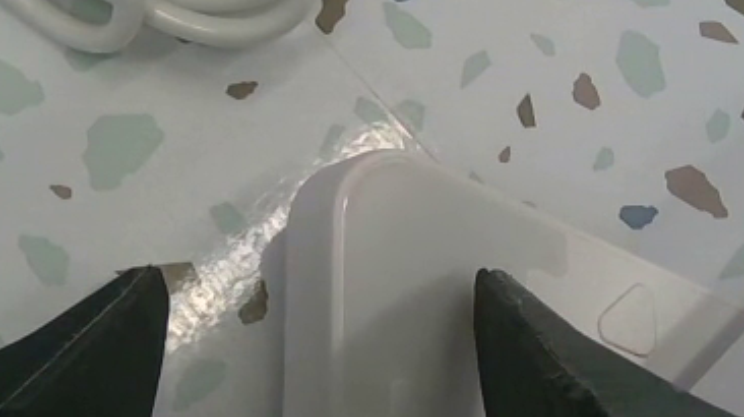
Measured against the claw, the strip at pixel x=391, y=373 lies right.
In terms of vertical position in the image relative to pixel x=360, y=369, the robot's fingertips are further up.
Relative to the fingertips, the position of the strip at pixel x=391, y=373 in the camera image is lower.
